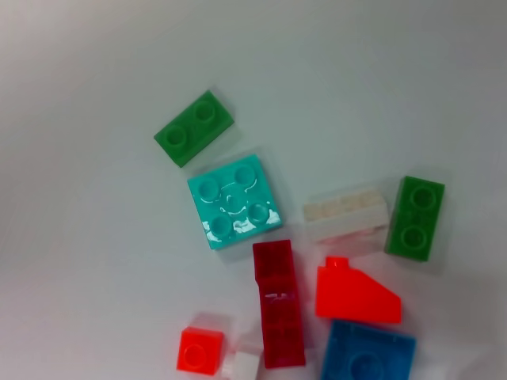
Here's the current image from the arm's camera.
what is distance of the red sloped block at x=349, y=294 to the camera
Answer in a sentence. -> The distance from the camera to the red sloped block at x=349, y=294 is 18 centimetres.
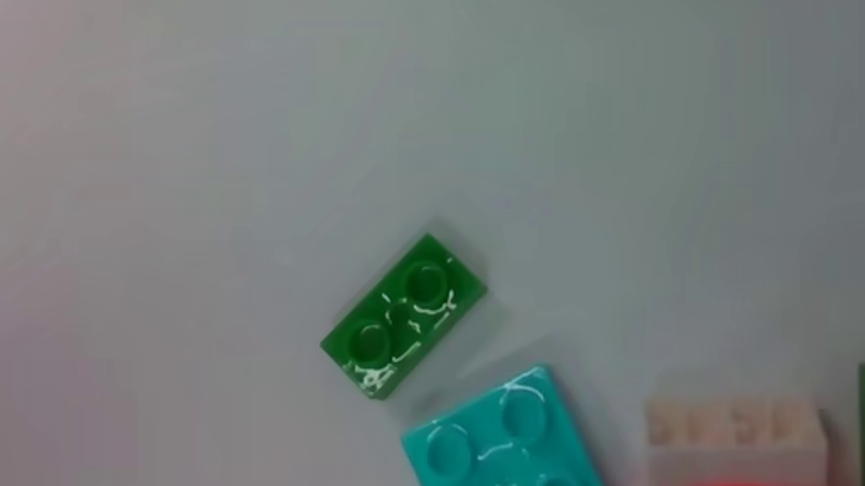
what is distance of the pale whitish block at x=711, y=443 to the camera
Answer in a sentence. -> The distance from the camera to the pale whitish block at x=711, y=443 is 19 centimetres.
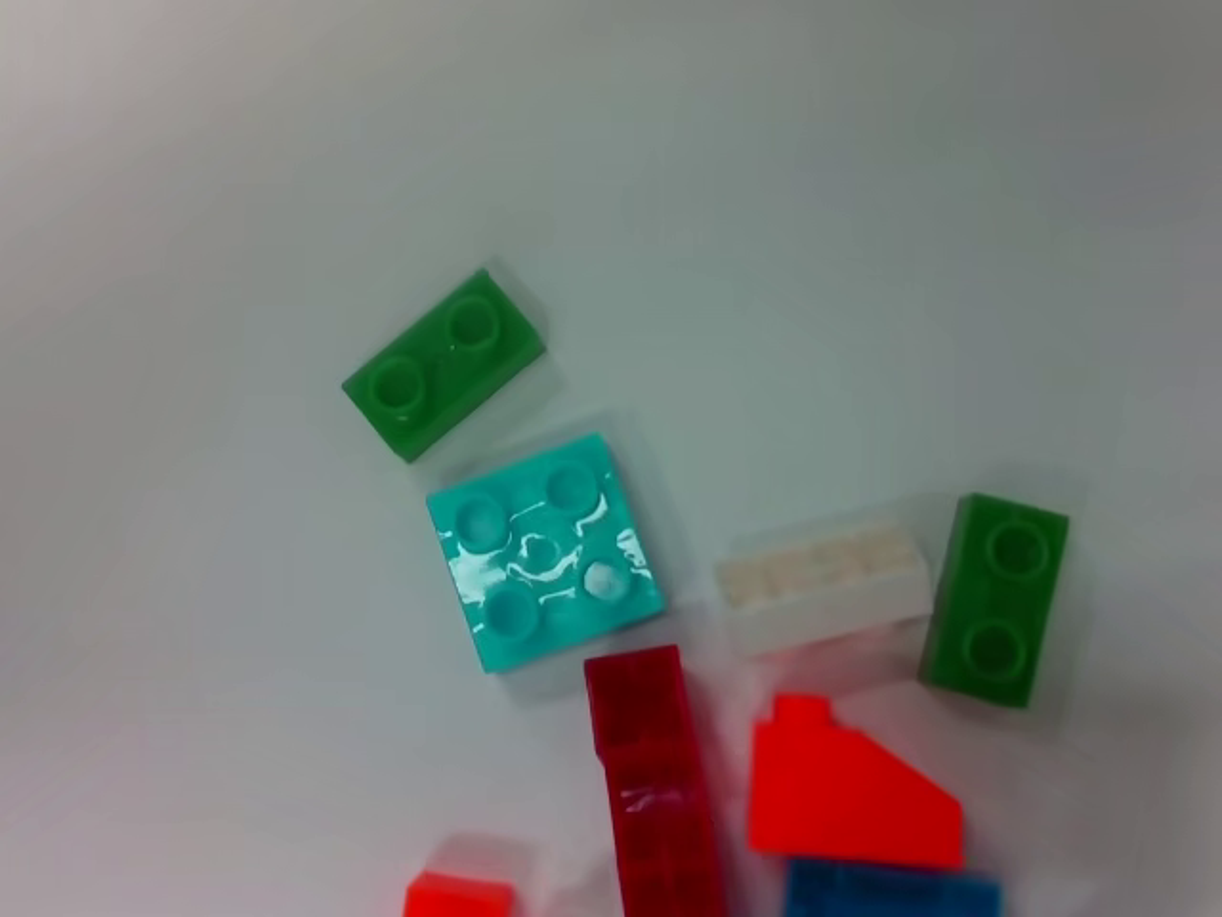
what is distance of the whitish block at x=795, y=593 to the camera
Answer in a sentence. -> The distance from the camera to the whitish block at x=795, y=593 is 18 centimetres.
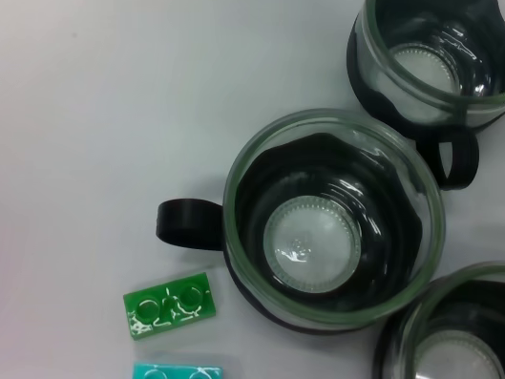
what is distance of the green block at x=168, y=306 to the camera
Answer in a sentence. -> The distance from the camera to the green block at x=168, y=306 is 22 centimetres.
